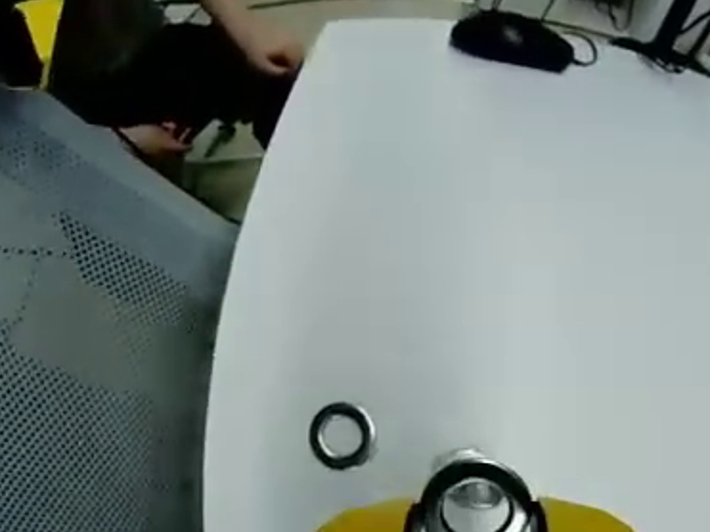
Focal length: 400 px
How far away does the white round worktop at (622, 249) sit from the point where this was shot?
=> About 22.8 cm.
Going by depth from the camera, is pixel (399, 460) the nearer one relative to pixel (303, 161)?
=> Yes.
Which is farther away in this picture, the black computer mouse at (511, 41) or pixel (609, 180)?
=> The black computer mouse at (511, 41).
